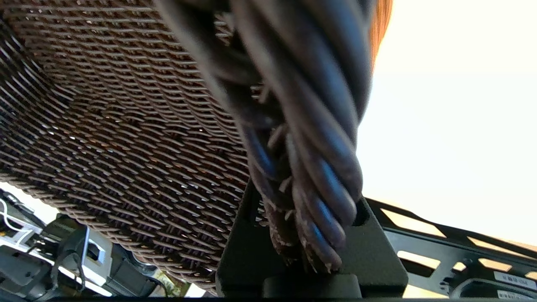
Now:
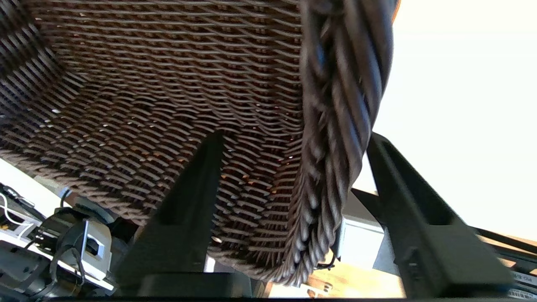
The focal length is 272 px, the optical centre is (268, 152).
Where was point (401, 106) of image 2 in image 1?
[399, 112]
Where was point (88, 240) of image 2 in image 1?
[89, 245]
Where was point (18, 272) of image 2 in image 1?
[20, 277]
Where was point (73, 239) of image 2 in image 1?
[75, 244]
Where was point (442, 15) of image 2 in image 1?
[437, 25]
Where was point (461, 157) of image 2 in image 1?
[458, 162]
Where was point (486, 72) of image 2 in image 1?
[480, 80]
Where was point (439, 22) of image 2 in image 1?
[434, 31]
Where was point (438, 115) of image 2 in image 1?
[435, 121]
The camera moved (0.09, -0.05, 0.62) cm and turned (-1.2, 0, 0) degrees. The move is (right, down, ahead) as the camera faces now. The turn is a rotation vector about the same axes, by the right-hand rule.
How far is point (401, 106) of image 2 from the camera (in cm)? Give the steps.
Same point in image 1: (399, 112)
Lens distortion: small
Without the rotation = (399, 112) rotated by (1.2, 0, 0) degrees = (399, 106)
Parallax in x = 399 - 401 = -2 px, too small to triangulate
Depth by eye ≈ 28.6 cm
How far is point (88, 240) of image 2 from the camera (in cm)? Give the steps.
Same point in image 1: (89, 245)
Lens distortion: small
Without the rotation = (89, 245) rotated by (1.2, 0, 0) degrees = (90, 239)
Parallax in x = 90 - 88 = 2 px, too small to triangulate
Depth by eye ≈ 46.2 cm
